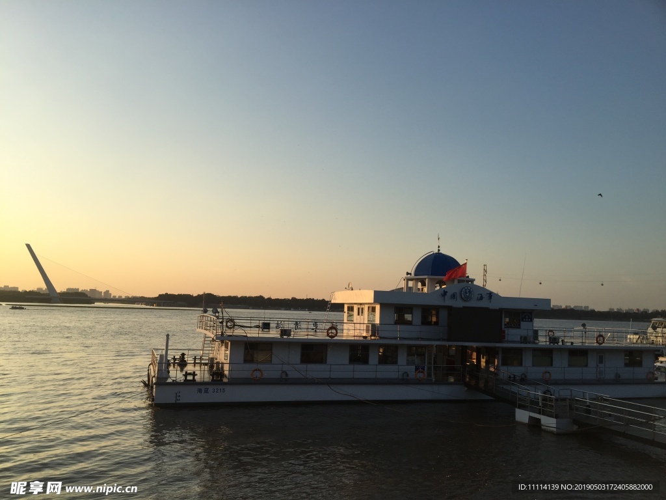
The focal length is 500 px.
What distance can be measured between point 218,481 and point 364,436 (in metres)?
7.37

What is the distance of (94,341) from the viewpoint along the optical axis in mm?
66312

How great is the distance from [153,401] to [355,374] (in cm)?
1077

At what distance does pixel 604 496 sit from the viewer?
1633 centimetres

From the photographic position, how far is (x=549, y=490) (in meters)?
16.7

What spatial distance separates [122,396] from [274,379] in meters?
10.4

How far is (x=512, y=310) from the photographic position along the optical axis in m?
31.5

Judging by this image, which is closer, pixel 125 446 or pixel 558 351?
pixel 125 446

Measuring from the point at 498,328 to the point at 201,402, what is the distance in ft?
56.5

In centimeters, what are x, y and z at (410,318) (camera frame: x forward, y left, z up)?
(3006, -461, -411)

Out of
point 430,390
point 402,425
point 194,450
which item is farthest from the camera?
point 430,390

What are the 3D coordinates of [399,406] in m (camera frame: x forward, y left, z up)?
(26.92, -3.54, -8.38)

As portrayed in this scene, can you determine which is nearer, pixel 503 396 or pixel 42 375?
pixel 503 396

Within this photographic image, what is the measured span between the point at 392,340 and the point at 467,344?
14.1 ft

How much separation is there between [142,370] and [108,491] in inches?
1116

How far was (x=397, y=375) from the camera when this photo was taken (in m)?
28.3

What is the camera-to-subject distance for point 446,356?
30.5 m

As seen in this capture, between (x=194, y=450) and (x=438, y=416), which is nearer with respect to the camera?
(x=194, y=450)

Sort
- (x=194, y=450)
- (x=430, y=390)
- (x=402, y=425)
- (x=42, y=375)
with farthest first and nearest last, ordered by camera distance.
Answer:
1. (x=42, y=375)
2. (x=430, y=390)
3. (x=402, y=425)
4. (x=194, y=450)

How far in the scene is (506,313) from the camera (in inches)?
1244

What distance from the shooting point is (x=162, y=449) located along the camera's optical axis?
19.3 metres

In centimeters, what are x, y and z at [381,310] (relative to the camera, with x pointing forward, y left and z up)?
(2956, -285, -358)

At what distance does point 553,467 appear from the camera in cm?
1872
